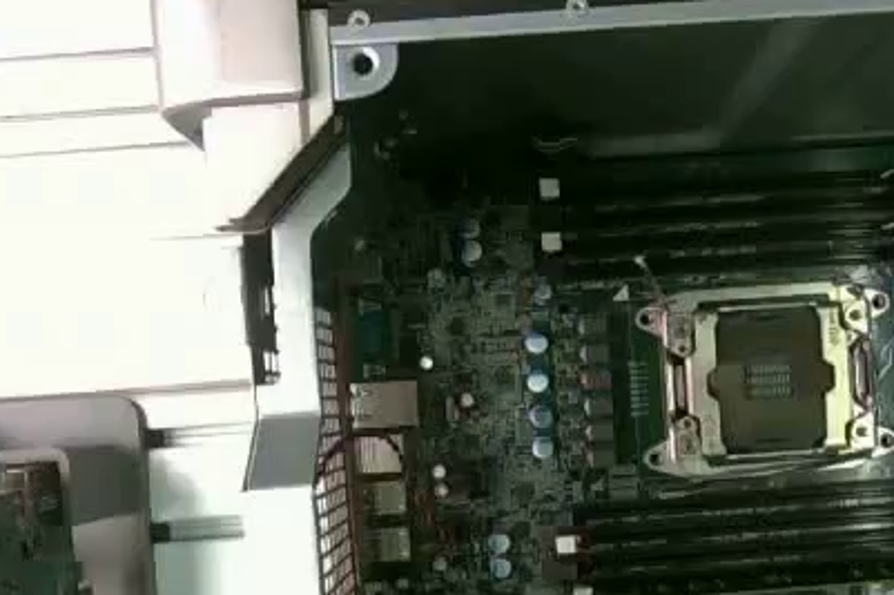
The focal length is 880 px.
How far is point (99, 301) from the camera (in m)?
0.364
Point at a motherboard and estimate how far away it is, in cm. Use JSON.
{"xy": [752, 428], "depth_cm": 34.9}
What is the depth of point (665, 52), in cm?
23.2
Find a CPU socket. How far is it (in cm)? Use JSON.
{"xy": [768, 364], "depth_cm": 34.8}
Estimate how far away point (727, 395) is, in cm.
34.8
